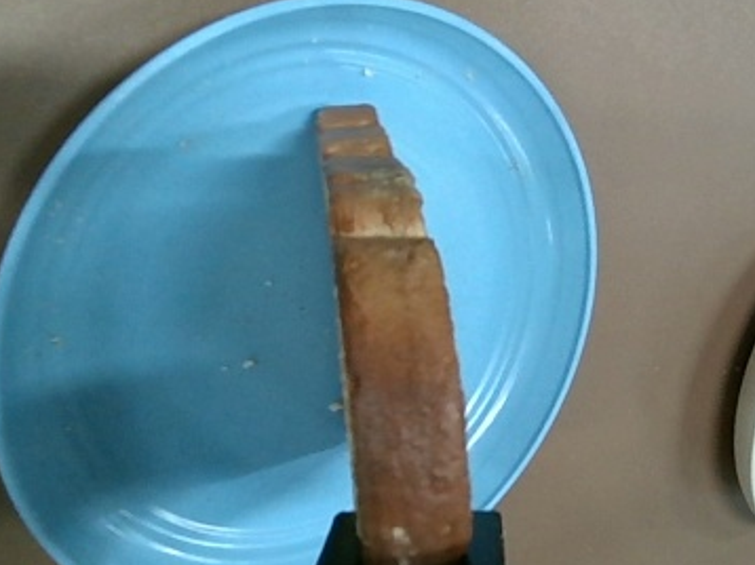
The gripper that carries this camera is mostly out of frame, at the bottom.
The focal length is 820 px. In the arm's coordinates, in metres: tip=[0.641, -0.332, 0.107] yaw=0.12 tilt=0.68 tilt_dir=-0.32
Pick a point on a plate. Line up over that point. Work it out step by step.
Plate: pixel (165, 323)
Going straight down, the gripper lands at: (224, 364)
Gap right in the image ~ -0.014 m
Gap up in the image ~ 0.018 m
Image right, in the arm's axes = (cos(yaw), sin(yaw)) = (cos(0.12), sin(0.12)) = (0.993, 0.120)
Image up, in the arm's axes = (-sin(yaw), cos(yaw)) = (-0.120, 0.993)
Move = gap right * image right + gap up * image up = -0.014 * (0.993, 0.120) + 0.018 * (-0.120, 0.993) = (-0.016, 0.016) m
New position = tip + move = (0.641, -0.332) + (-0.016, 0.016) = (0.625, -0.316) m
Length of the move = sqrt((-0.016)**2 + 0.016**2) = 0.023 m
Lined up before moving (within 0.02 m)? 0.023 >= 0.02, so no
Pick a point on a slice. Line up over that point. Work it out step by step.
Slice: pixel (397, 346)
Going straight down, the gripper lands at: (224, 364)
Gap right in the image ~ -0.008 m (measured in the arm's xy plane; from this camera angle, the point appears right of the landing spot)
Gap up in the image ~ 0.055 m
Image right, in the arm's axes = (cos(yaw), sin(yaw)) = (cos(0.12), sin(0.12)) = (0.993, 0.120)
Image up, in the arm's axes = (-sin(yaw), cos(yaw)) = (-0.120, 0.993)
Move = gap right * image right + gap up * image up = -0.008 * (0.993, 0.120) + 0.055 * (-0.120, 0.993) = (-0.015, 0.054) m
New position = tip + move = (0.641, -0.332) + (-0.015, 0.054) = (0.626, -0.278) m
Length of the move = sqrt((-0.015)**2 + 0.054**2) = 0.056 m
Lined up before moving (within 0.02 m)? 0.056 >= 0.02, so no
